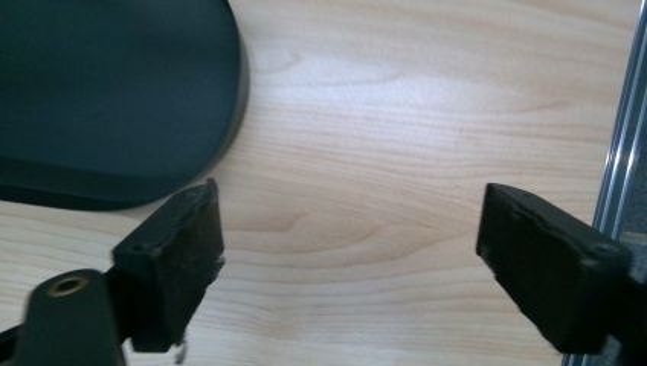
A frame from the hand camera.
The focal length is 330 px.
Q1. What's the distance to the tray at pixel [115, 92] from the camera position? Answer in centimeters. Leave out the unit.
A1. 19.3

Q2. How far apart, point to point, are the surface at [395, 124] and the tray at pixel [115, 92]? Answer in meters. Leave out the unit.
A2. 0.169

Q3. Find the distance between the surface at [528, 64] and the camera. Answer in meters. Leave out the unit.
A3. 0.211

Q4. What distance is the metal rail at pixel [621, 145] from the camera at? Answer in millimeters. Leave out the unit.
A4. 219

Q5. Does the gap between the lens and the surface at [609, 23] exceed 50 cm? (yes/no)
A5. no

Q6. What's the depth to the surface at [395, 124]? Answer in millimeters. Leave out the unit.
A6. 209

